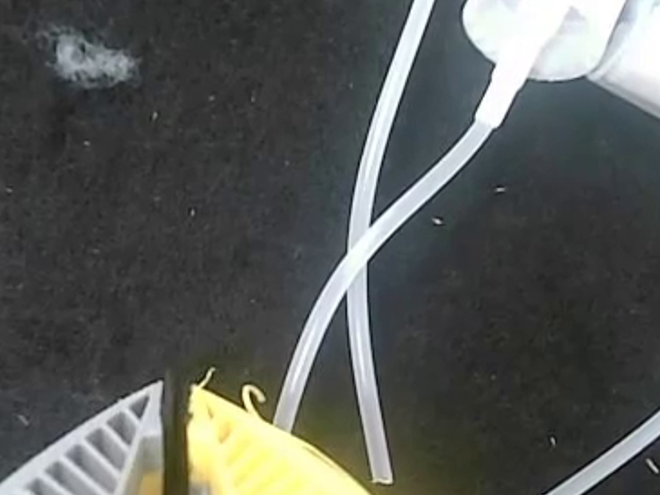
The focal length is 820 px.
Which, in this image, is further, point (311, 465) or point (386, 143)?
point (386, 143)

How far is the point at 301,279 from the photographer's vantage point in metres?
0.144

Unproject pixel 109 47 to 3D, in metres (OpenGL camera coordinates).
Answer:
(-0.039, 0.035, -0.145)

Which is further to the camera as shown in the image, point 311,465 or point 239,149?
point 239,149

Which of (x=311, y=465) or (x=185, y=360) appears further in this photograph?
(x=185, y=360)

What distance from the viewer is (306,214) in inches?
5.76

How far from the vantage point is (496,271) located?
0.492 ft

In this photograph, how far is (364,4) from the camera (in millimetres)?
152

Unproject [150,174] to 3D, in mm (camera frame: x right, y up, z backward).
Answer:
(-31, 13, -143)

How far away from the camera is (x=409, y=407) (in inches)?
5.68

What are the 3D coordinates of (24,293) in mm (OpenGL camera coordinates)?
(-53, -8, -138)

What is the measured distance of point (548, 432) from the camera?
0.147 meters

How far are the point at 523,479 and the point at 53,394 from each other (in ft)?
0.272

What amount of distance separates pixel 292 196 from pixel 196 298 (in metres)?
0.025

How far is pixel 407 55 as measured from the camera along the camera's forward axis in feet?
0.498

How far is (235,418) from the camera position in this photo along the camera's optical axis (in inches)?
4.77

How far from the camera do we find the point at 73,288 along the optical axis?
13.9cm

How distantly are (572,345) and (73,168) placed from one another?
0.094m

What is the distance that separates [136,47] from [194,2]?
0.043 feet

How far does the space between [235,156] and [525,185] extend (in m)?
0.052

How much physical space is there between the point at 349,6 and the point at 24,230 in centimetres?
7.0
